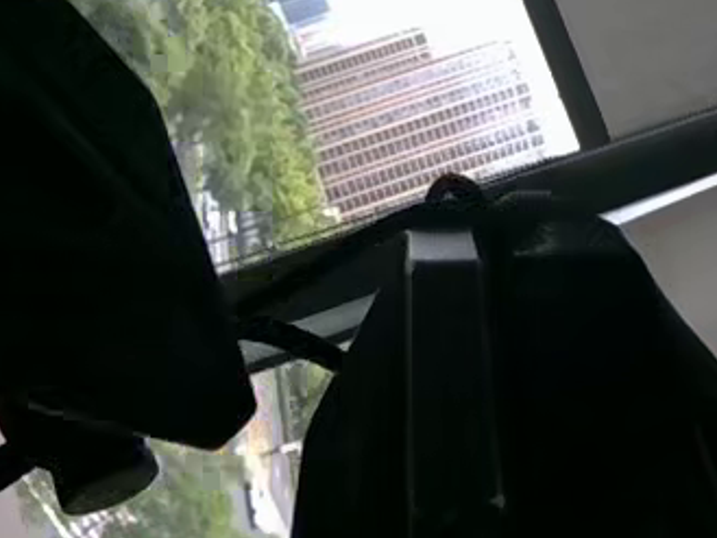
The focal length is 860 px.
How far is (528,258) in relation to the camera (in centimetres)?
7.7

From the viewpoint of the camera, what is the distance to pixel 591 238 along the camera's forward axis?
0.254ft

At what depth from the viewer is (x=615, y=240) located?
7.7 cm

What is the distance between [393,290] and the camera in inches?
2.96

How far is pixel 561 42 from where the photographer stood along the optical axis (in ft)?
1.985

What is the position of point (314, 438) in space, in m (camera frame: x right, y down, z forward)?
(-0.003, 0.013, 0.069)

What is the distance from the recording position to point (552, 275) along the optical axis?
0.075 m

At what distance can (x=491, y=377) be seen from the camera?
6.7 cm

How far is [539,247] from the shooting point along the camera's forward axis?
78 mm

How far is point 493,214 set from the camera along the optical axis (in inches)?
3.31
